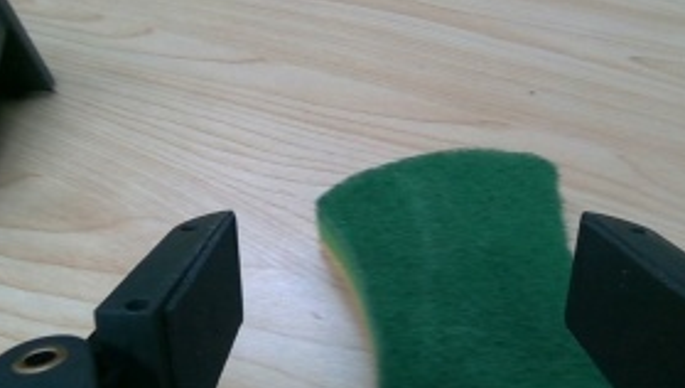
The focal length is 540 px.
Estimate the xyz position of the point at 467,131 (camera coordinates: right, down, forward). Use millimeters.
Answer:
(51, -25, 218)

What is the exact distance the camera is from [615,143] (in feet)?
0.69

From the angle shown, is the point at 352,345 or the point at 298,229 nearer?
the point at 352,345

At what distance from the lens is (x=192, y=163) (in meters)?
0.22

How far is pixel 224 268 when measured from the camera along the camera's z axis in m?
0.10

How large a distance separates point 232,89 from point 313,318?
4.69 inches

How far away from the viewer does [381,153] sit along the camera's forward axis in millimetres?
214

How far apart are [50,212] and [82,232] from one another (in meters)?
0.02

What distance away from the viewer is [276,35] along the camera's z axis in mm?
266

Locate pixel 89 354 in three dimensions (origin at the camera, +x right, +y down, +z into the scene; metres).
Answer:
(-0.031, 0.020, 0.066)

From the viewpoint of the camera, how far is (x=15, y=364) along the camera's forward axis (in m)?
0.07

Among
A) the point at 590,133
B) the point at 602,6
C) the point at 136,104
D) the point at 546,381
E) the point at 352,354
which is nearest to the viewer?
the point at 546,381

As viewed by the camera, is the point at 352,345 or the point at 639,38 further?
the point at 639,38

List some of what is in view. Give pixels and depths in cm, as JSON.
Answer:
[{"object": "green sponge", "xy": [470, 342], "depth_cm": 13.1}]

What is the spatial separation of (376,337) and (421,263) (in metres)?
0.02

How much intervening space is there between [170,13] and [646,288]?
0.27 m

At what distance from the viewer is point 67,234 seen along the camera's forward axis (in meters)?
0.20

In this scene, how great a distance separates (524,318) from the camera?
134mm
